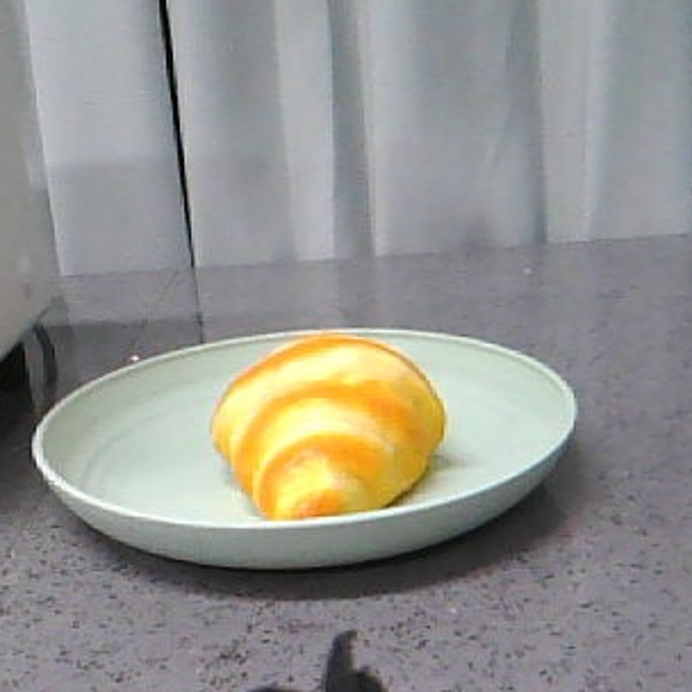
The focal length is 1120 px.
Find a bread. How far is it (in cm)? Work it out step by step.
Pixel: (331, 426)
Endpoints: (239, 484), (420, 371)
Apparent size = √((420 − 239)² + (484 − 371)²) = 213 px
Real size ≈ 7.6 cm
Depth = focal length × real size ÷ apparent size = 1120 × 7.6 ÷ 213 = 40.0 cm
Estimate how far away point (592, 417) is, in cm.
46.0
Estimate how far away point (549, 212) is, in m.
0.741
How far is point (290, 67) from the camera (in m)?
0.707
